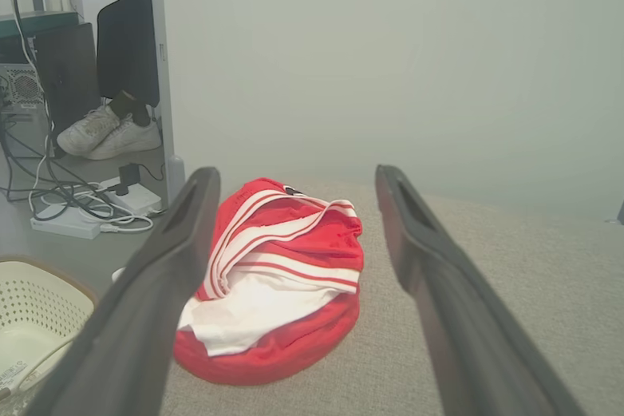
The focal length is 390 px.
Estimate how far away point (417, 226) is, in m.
0.082
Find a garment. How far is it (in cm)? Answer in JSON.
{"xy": [274, 307], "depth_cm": 30.2}
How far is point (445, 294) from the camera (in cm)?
6.8
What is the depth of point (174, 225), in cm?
8.3
